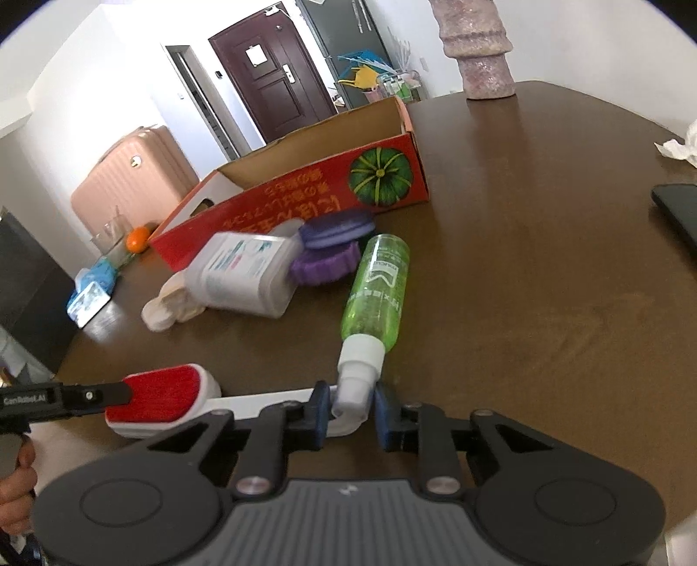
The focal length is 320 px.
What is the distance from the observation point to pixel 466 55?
0.42 meters

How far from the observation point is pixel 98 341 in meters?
0.40

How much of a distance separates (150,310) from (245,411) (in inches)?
8.86

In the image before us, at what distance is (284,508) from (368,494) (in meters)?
0.02

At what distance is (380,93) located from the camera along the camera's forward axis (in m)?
1.99

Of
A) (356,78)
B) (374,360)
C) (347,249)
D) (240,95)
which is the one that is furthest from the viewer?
(240,95)

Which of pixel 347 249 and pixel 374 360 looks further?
pixel 347 249

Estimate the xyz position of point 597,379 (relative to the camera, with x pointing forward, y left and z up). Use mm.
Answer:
(127, -125, -33)

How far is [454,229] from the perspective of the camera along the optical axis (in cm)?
24.8

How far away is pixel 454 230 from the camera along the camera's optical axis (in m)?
0.25

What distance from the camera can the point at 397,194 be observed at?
28.4cm

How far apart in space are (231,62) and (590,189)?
5.10 meters

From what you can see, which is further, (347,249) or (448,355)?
(347,249)

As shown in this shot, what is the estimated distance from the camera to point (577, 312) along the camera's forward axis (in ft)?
0.51

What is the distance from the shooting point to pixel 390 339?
6.04 inches

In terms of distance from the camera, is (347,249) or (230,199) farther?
(230,199)

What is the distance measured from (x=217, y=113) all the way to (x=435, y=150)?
411.8cm

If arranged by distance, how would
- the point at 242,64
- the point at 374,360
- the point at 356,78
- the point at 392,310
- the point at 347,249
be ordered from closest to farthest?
the point at 374,360, the point at 392,310, the point at 347,249, the point at 356,78, the point at 242,64

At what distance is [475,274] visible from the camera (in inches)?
8.13

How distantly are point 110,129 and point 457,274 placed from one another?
3319 mm

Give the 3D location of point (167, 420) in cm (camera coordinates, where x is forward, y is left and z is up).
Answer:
(17.9, 11.9, -6.9)

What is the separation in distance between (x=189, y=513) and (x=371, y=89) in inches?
113.81

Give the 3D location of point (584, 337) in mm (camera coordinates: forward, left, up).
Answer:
(144, -129, -13)
